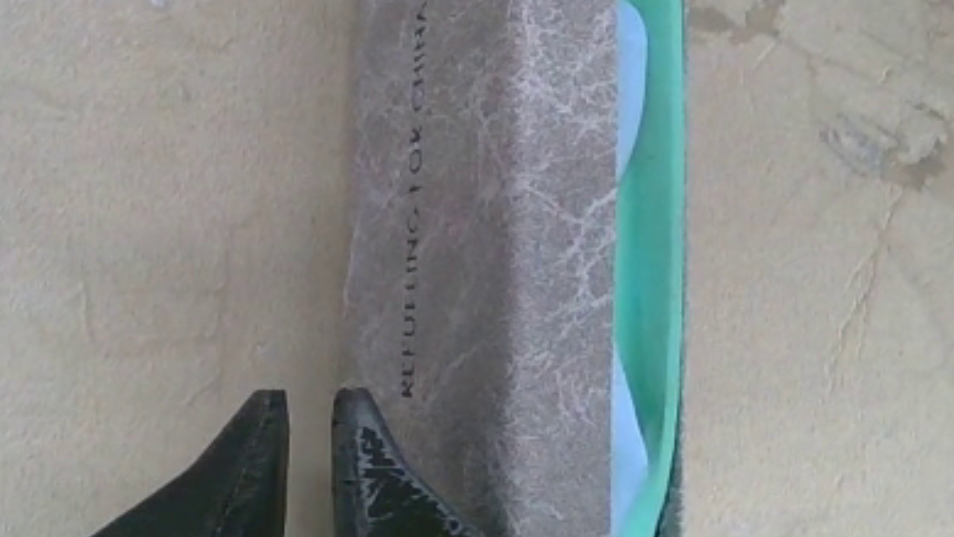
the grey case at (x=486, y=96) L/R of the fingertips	right
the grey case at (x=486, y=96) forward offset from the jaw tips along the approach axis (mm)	20
